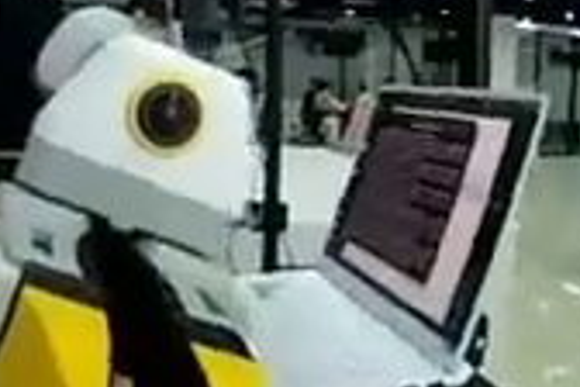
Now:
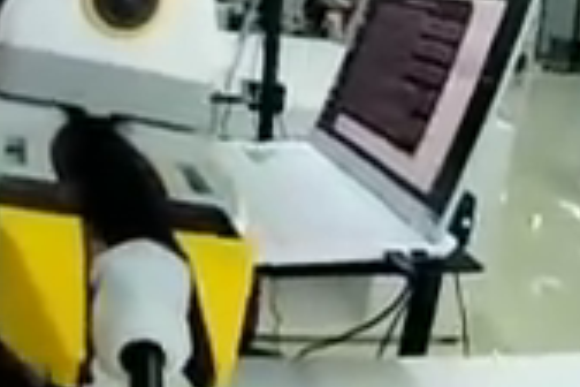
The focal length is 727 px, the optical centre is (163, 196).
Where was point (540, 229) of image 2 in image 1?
[547, 316]
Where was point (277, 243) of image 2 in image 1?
[290, 385]
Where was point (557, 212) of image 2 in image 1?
[563, 297]
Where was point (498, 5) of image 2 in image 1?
[503, 125]
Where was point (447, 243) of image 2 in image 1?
[463, 371]
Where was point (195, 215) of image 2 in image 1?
moved
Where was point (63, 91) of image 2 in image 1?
moved
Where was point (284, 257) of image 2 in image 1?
out of view
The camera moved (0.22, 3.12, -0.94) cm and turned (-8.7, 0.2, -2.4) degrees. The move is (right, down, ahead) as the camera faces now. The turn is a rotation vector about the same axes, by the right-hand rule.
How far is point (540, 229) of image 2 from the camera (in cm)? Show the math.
Same point in image 1: (547, 316)
Lens distortion: too large to triangulate
Estimated depth ~ 331.6 cm
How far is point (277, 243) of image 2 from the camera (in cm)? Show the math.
Same point in image 1: (290, 385)
Lens distortion: too large to triangulate
Estimated depth ~ 61.1 cm
